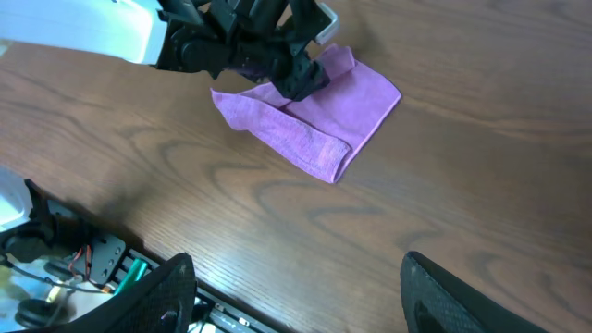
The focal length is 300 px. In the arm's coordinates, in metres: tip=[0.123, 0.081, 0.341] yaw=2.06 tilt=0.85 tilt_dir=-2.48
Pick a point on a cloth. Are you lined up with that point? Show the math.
Cloth: at (317, 129)
Going straight down, the gripper lands at: (343, 288)
Offset right in the picture ≈ -0.029 m
Offset up in the picture ≈ 0.248 m
Picture right, in the arm's axes = (cos(yaw), sin(yaw)) = (cos(2.06), sin(2.06)) = (-0.470, 0.883)
Picture up, in the arm's axes = (-sin(yaw), cos(yaw)) = (-0.883, -0.470)
Move = offset right × picture right + offset up × picture up = -0.029 × (-0.470, 0.883) + 0.248 × (-0.883, -0.470) = (-0.205, -0.142) m
Target = tip + move = (0.123, 0.081) + (-0.205, -0.142) = (-0.082, -0.061) m
Distance to move = √((-0.205)² + (-0.142)²) = 0.249 m
Lined up (within 0.02 m)? 0.249 ≥ 0.02, so no
